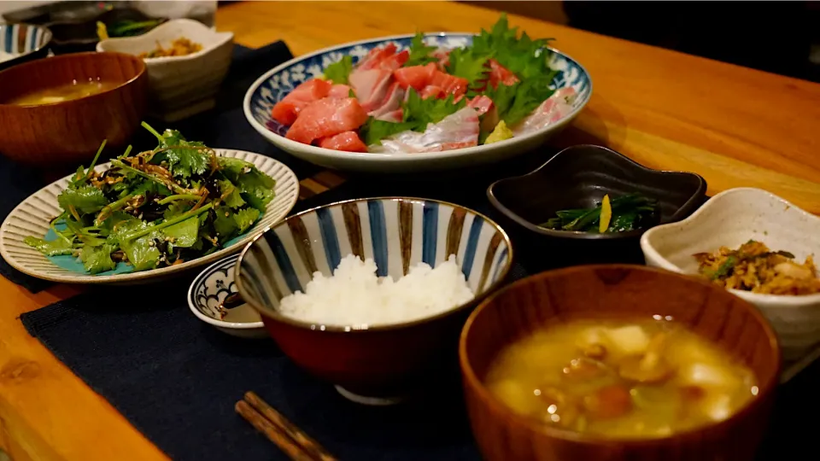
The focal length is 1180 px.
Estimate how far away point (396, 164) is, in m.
0.88
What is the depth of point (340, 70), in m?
0.94
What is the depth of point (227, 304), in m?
0.71
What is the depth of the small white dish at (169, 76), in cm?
96.5
